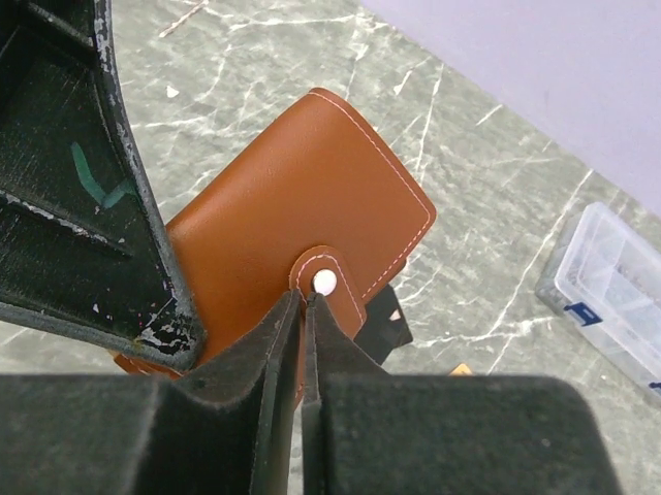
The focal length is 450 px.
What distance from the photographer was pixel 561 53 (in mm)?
504

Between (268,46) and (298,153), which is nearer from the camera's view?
(298,153)

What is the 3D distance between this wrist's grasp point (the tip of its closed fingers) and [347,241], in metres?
0.026

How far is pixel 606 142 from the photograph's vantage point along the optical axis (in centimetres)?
56.3

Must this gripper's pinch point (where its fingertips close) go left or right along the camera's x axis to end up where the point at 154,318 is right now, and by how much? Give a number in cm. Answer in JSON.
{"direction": "left", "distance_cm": 3.8}

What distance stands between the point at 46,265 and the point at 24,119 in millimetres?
34

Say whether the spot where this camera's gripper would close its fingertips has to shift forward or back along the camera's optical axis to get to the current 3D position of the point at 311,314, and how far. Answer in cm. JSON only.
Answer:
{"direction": "back", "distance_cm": 2.9}

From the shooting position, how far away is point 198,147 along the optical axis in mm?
395

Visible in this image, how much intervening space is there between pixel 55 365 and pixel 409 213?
0.266 metres

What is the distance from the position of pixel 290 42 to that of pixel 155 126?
0.187m

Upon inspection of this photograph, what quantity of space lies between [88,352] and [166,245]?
235 millimetres

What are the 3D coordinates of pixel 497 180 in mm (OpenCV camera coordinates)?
(192, -77, 521)

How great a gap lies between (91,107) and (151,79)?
0.338 m

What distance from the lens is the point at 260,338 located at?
0.099 m

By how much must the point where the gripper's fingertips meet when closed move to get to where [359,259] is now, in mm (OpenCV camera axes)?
(20, -14, 8)

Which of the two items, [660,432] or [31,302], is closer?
[31,302]

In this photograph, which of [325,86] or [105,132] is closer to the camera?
[105,132]

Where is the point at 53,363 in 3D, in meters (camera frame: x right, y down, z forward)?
(-0.186, 0.078, 0.294)

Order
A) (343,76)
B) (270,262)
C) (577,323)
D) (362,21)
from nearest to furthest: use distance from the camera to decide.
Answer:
(270,262)
(577,323)
(343,76)
(362,21)

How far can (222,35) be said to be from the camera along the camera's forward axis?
1.487 feet

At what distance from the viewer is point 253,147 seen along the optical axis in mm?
143

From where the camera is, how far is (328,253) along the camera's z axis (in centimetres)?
14.8

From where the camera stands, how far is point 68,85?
0.103m

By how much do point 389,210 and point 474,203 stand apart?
0.362 metres

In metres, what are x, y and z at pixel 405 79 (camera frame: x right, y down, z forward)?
(0.088, -0.198, 0.529)

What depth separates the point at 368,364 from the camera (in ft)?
0.285

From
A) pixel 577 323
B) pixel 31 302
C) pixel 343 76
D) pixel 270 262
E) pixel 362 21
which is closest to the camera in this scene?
pixel 31 302
